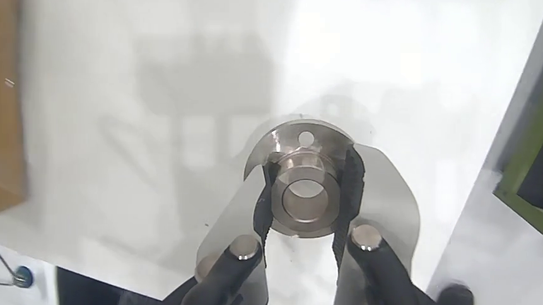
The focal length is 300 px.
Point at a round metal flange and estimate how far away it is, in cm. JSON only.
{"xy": [307, 150], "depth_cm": 12.7}
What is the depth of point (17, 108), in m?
0.175
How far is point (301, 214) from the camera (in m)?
0.129
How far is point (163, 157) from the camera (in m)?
0.172
